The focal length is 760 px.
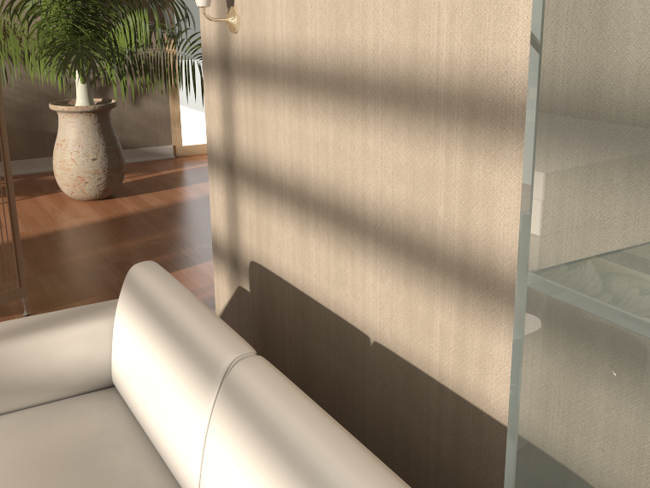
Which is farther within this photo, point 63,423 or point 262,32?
point 262,32

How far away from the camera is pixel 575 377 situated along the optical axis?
519 millimetres

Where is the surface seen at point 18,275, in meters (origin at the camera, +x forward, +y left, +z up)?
(3.66, 1.44, -0.14)

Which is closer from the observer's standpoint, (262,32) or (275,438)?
(275,438)

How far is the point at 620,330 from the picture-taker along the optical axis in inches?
20.9

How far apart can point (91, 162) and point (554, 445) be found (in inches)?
215

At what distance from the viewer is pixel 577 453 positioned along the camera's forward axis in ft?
1.78

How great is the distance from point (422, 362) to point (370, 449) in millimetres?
398

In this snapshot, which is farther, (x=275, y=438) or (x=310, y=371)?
(x=310, y=371)

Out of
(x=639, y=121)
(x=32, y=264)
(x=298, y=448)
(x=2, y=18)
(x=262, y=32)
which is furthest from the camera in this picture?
(x=2, y=18)

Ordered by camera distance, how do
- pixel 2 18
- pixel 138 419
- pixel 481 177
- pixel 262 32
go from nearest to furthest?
pixel 481 177 → pixel 138 419 → pixel 262 32 → pixel 2 18

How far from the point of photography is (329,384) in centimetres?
215

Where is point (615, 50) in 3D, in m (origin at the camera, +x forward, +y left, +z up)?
(0.46, -0.18, 0.12)

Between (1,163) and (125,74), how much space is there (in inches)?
65.7

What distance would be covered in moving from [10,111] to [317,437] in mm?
6087

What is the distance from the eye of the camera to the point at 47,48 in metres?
5.57

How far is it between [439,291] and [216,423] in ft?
1.75

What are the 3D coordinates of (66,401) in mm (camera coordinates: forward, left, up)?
(2148, 710, -430)

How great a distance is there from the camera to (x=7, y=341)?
2091mm

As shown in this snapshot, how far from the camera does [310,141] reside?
6.63ft

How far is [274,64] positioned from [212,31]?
47cm

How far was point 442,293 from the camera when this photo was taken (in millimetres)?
1611

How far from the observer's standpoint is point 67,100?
585cm
